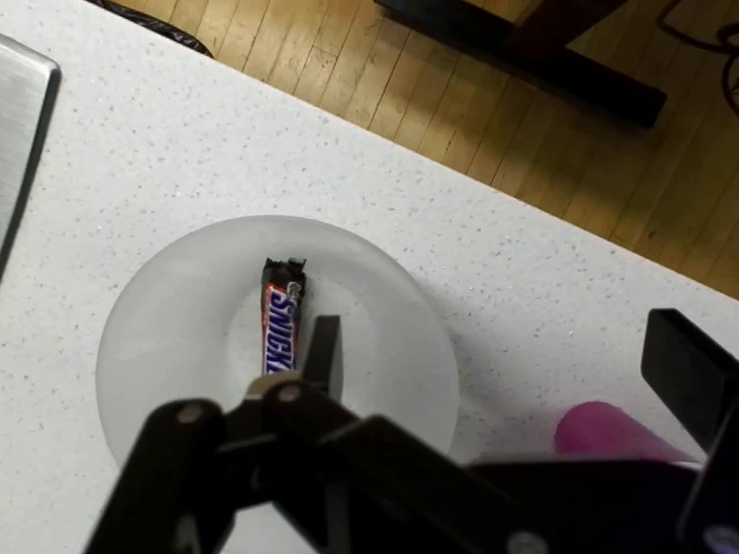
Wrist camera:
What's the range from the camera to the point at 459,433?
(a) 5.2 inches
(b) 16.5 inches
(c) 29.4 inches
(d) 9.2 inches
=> (b) 16.5 inches
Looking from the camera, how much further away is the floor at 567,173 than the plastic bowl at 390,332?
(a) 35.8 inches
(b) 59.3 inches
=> (a) 35.8 inches
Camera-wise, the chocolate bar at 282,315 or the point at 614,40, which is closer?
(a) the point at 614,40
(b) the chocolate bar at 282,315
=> (b) the chocolate bar at 282,315
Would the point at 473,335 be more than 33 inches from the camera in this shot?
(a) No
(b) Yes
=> (a) No
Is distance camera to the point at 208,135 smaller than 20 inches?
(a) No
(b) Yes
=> (b) Yes
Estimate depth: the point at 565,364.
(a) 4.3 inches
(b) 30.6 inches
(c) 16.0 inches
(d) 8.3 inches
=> (c) 16.0 inches
